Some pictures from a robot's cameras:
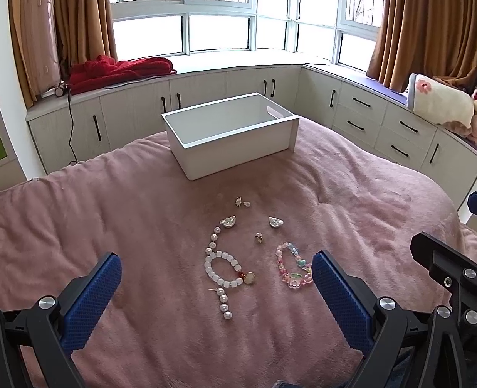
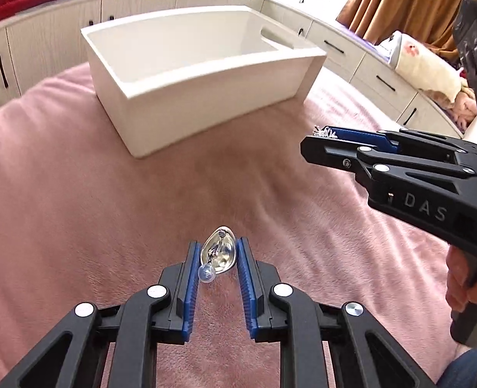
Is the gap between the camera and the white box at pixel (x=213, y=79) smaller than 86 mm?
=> No.
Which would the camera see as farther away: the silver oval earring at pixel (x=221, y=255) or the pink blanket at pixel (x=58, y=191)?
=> The pink blanket is further.
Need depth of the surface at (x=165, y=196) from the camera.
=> 218 mm from the camera.
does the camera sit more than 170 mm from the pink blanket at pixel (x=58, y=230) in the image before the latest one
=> Yes.
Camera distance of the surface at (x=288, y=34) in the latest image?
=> That's 310 mm.
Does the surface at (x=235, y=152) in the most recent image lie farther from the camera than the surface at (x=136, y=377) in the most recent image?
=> Yes.
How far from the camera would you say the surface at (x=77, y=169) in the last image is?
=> Maybe 201 mm.
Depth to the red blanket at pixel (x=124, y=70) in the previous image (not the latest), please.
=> 913 mm from the camera.
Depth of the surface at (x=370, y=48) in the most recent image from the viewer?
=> Looks like 1001 mm.
